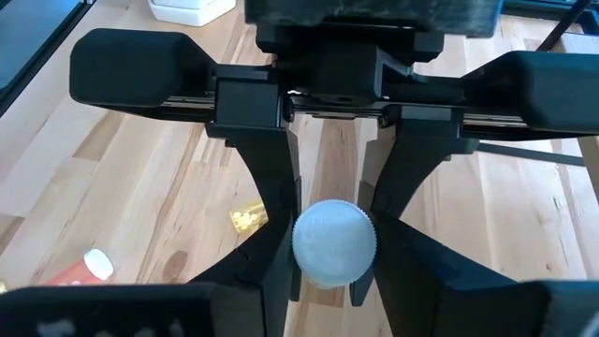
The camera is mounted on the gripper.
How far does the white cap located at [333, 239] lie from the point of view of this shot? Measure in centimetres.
9.1 centimetres
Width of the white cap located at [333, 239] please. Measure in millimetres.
25 millimetres
